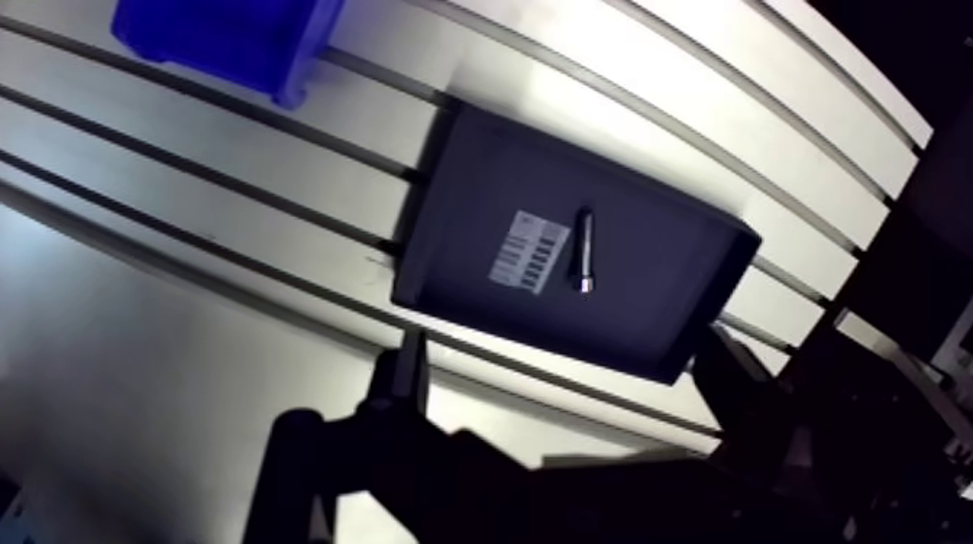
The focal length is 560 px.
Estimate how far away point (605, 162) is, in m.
0.31
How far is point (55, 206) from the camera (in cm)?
32.9
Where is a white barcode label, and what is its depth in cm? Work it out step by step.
Pixel: (535, 239)
Edges: (513, 287), (544, 220)
Apparent size = √((544 - 513)² + (287 - 220)²) = 74 px
Real size ≈ 4.9 cm
Depth = focal length × real size / apparent size = 560 × 4.9 / 74 = 37.1 cm
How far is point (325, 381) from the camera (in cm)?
39.0
